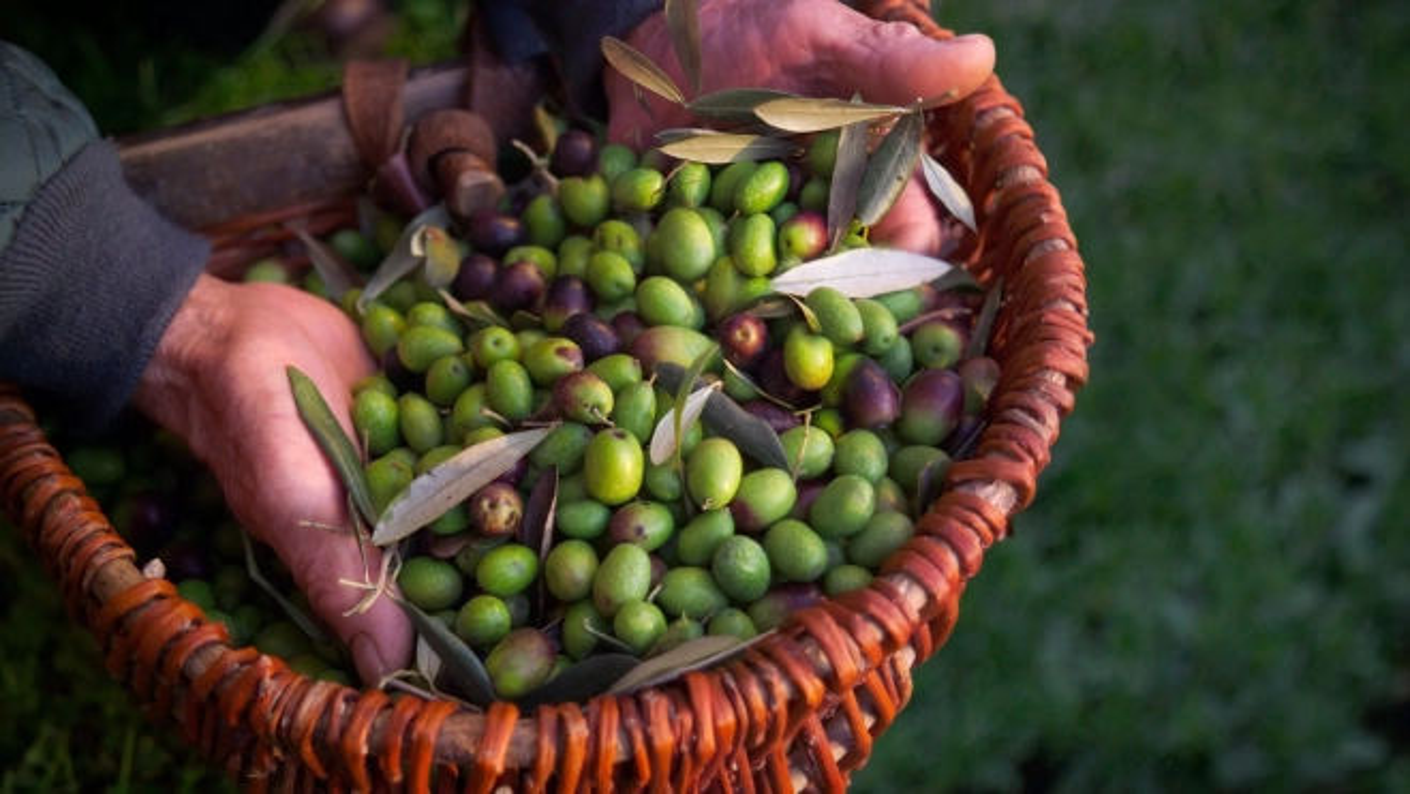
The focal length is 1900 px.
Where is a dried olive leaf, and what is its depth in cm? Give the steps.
Pixel: (863, 272)
Endpoints: (771, 281), (953, 266)
Size in the image = sqrt((953 - 771)**2 + (281 - 266)**2) = 183 px
Real size ~ 7.3 cm
Distance = focal length * real size / size in the image = 1900 * 7.3 / 183 = 75.8 cm
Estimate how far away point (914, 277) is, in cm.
77.3
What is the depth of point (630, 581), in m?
0.69
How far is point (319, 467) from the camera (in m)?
0.73
